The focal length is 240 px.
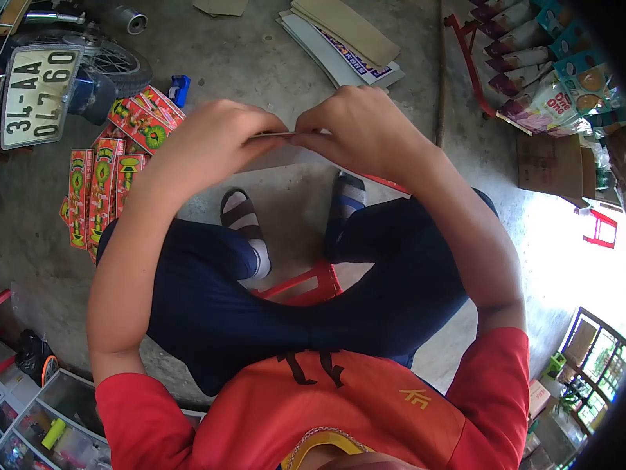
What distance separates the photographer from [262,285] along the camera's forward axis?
732 mm

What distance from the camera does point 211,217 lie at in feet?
2.17

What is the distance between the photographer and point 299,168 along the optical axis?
669 mm

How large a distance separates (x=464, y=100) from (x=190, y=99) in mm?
963

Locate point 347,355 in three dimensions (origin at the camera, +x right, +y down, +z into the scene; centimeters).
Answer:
(5.1, 16.0, 29.4)

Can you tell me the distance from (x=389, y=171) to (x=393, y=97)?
641mm

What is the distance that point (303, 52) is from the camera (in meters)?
0.59

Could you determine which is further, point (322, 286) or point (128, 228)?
point (322, 286)

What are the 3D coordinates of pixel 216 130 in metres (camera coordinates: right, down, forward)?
(-0.076, -0.087, 0.173)

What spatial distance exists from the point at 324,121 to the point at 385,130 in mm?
54

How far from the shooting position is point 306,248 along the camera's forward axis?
0.74 metres

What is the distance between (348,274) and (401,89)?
0.64m

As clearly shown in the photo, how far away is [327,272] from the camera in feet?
2.17

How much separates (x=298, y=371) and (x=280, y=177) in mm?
525

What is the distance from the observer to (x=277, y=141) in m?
0.25

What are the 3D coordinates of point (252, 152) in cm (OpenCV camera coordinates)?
(-5.8, -8.2, 22.2)

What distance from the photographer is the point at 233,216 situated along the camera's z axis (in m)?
0.66

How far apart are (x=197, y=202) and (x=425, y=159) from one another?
25.39 inches

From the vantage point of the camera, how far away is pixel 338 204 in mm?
660
